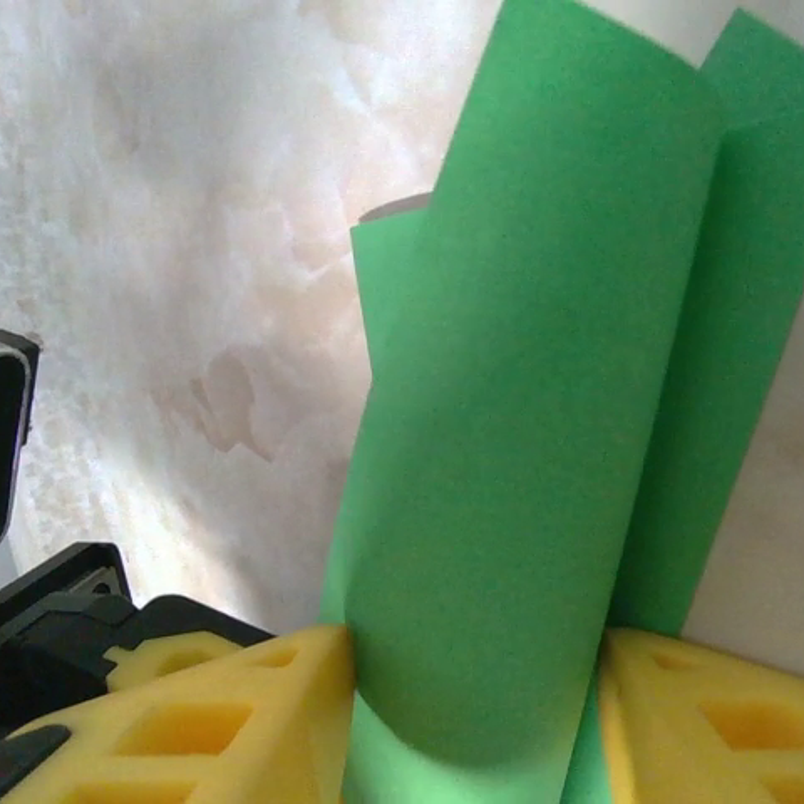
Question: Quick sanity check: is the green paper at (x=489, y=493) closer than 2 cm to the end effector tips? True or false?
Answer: False

